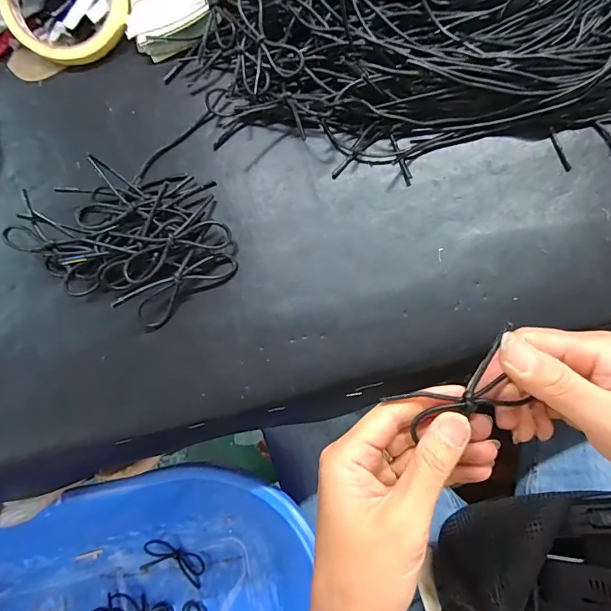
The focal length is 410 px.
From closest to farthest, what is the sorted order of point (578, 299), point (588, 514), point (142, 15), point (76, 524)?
point (578, 299) → point (588, 514) → point (142, 15) → point (76, 524)

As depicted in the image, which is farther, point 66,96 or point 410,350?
point 66,96

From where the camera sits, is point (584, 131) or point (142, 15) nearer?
point (584, 131)

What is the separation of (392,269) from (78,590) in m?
0.534

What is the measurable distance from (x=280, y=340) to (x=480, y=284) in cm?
14.1

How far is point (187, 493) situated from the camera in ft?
1.618

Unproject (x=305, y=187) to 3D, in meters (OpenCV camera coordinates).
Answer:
(0.001, -0.088, 0.297)

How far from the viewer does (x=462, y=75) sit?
0.263 metres

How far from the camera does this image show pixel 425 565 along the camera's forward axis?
0.331m

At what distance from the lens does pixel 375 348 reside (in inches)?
10.62

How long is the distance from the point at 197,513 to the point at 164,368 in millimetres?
294

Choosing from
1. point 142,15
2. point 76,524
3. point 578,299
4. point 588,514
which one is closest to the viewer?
point 578,299

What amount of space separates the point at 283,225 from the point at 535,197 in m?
0.182

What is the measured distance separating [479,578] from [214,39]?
0.451 m

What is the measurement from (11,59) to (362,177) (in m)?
0.297

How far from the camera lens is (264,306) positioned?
0.285 metres

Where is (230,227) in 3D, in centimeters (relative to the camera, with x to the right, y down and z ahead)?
(-5.1, -5.6, 29.2)

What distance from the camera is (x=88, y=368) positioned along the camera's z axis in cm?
29.0

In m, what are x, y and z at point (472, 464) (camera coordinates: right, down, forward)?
(0.088, 0.083, 0.209)

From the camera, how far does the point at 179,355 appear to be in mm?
286

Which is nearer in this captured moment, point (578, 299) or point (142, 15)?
point (578, 299)

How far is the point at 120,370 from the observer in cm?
28.8

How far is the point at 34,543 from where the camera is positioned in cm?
51.1
